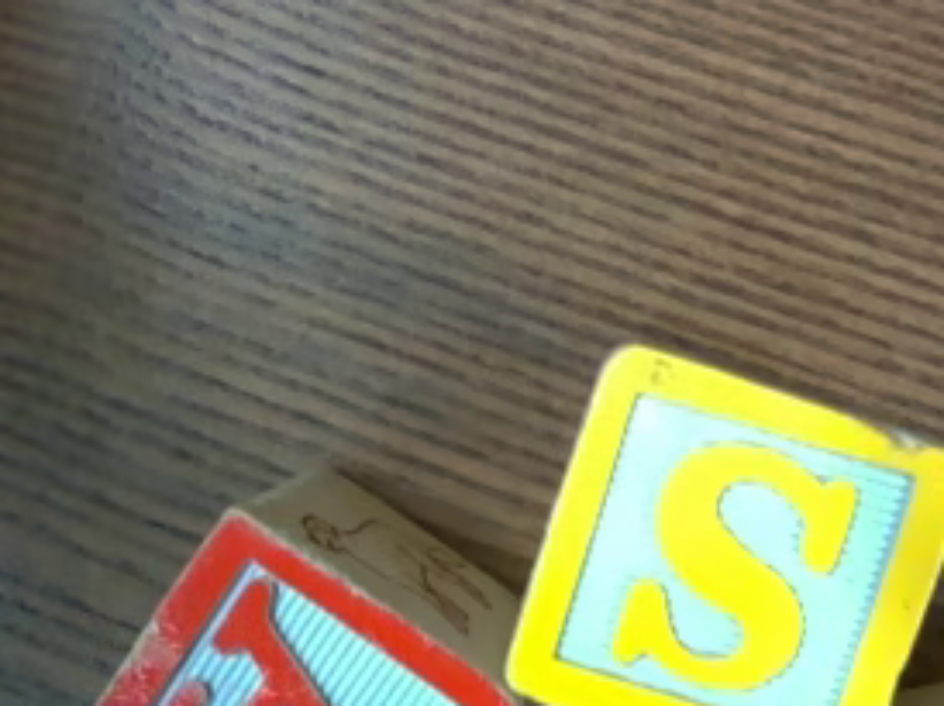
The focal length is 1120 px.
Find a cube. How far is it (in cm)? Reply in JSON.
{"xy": [749, 525], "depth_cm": 8.7}
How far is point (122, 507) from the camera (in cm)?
12.3
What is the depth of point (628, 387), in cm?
8.6
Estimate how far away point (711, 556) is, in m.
0.09
